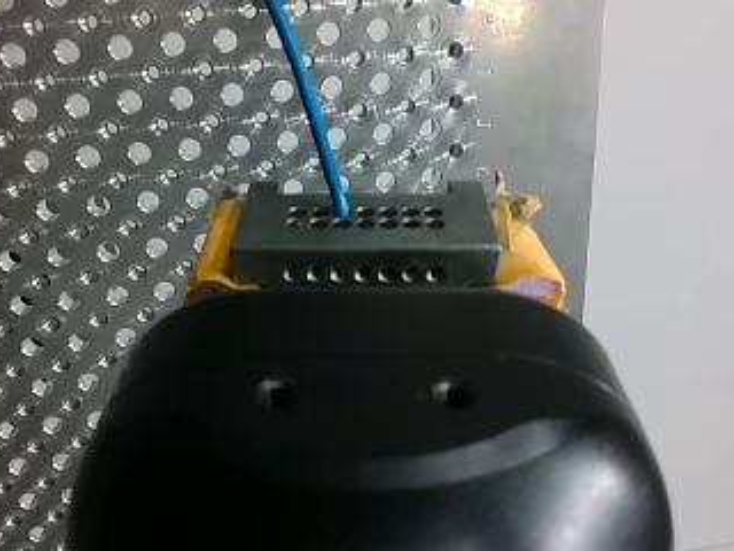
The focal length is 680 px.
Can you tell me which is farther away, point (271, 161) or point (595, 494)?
Point (271, 161) is deeper.

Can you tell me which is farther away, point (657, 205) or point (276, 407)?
Point (657, 205) is deeper.

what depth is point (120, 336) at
I'd estimate 302 millimetres.

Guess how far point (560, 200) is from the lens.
The depth is 311 millimetres.

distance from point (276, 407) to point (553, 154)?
It comes to 263 millimetres.

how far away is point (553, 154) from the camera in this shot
303 millimetres, roughly.

